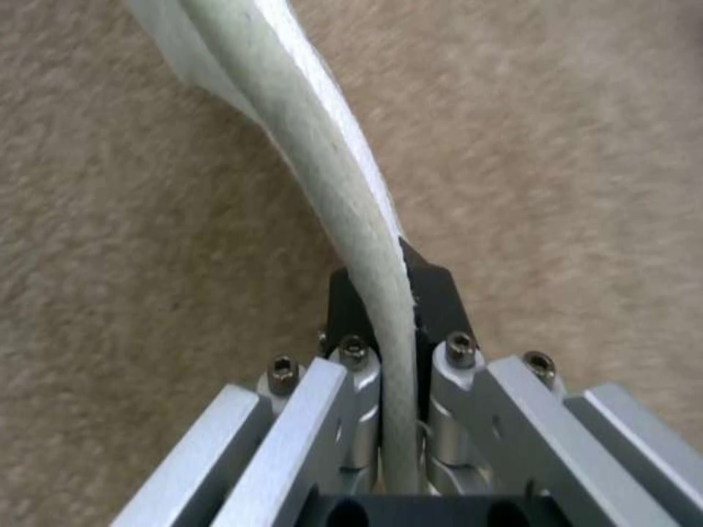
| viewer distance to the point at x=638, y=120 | 18.1 centimetres |
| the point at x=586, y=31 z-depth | 19.2 centimetres |
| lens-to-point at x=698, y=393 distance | 14.1 centimetres |
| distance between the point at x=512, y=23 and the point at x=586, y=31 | 4.7 centimetres |
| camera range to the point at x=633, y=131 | 17.9 centimetres |
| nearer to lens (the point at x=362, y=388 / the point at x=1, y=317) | the point at x=362, y=388 |
